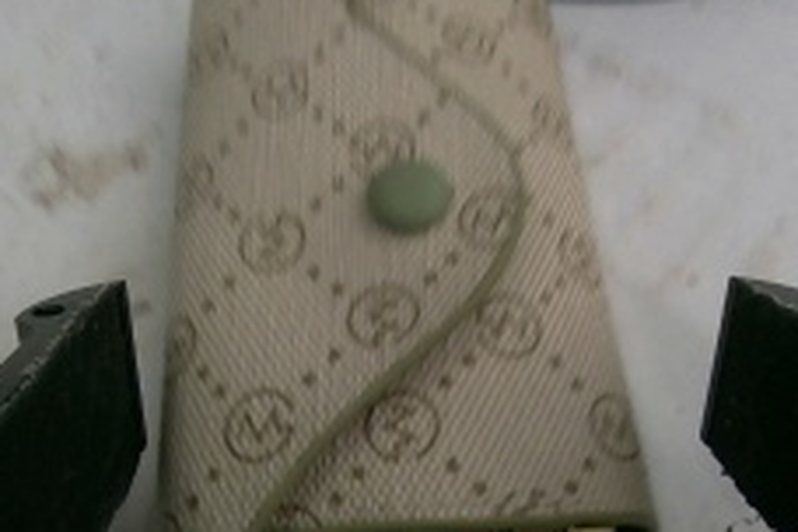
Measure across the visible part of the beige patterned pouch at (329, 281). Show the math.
Real span: about 5.5 cm
Edges: (176, 281), (600, 281)
Span in the image = 600 - 176 = 424 px
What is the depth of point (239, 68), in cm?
10.9
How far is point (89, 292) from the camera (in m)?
0.090
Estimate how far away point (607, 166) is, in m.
0.135
